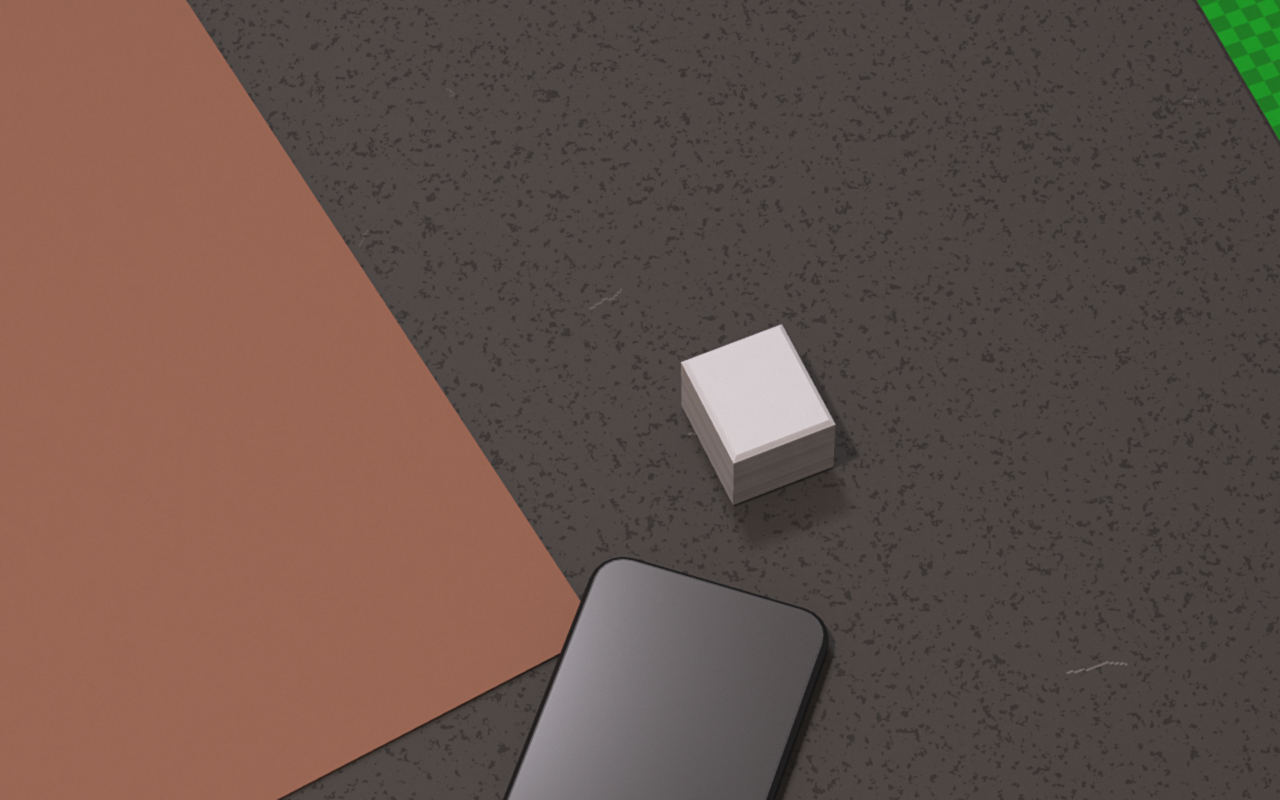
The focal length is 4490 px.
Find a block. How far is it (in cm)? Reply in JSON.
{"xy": [757, 414], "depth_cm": 126.5}
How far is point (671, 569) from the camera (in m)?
1.262
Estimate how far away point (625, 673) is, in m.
1.243
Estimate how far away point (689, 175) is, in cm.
133.8
